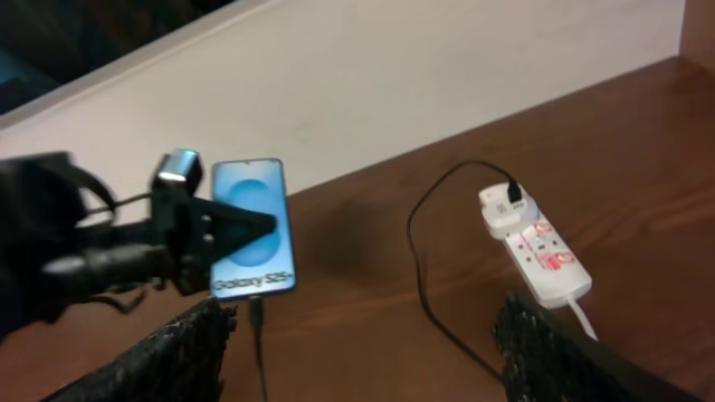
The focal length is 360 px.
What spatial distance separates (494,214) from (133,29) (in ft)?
2.297

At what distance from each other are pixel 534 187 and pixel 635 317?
0.770 feet

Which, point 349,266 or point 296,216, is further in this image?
point 296,216

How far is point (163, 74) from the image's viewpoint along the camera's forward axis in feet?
2.025

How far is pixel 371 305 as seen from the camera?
1.752ft

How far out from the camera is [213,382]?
0.289ft

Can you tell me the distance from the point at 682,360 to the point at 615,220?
182 millimetres

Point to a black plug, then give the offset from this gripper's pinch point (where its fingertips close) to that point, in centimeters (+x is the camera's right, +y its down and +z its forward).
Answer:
(514, 192), offset (21.4, -4.4, 38.7)

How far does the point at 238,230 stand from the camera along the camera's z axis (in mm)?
338

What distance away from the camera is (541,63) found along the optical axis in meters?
0.658

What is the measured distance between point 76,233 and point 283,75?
0.434 meters

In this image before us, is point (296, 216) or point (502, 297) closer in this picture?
point (502, 297)

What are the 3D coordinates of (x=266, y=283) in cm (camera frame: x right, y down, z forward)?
(-8.0, 7.6, 33.1)

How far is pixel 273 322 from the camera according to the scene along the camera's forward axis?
586 millimetres

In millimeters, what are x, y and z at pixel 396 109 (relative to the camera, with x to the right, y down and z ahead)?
(80, -171, 691)

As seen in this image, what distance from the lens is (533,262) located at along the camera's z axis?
0.451 m

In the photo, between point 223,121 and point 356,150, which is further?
point 356,150

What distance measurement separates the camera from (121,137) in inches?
26.76
